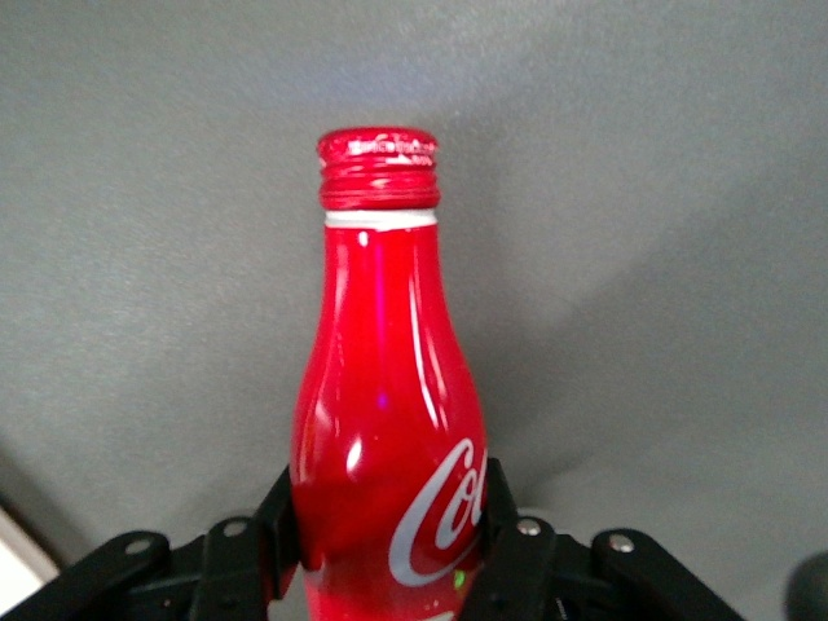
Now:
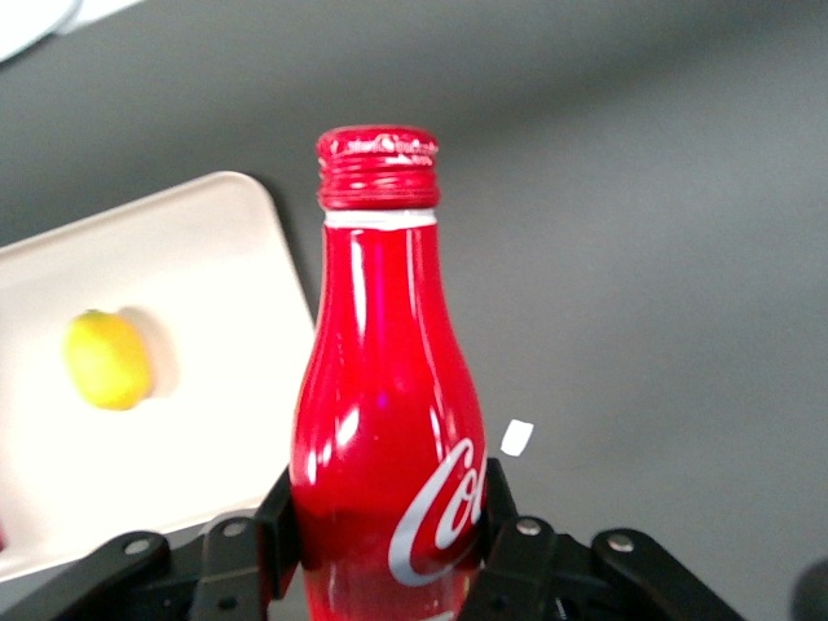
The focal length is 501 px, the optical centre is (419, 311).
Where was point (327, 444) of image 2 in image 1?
moved
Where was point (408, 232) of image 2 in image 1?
moved
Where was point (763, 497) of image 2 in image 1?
out of view
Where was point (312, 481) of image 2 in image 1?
moved
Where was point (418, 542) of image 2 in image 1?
moved
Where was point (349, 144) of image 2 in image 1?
moved
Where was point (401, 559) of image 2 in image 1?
moved
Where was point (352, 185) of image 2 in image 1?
moved
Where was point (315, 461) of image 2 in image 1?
moved
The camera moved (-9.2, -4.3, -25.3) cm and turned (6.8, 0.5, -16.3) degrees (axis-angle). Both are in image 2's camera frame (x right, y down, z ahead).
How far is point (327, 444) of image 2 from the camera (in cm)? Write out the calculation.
Same point in image 1: it moved, so can't triangulate
Estimated depth ~ 11.6 cm
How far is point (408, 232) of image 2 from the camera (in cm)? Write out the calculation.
Same point in image 1: it moved, so can't triangulate
Estimated depth ~ 11.2 cm
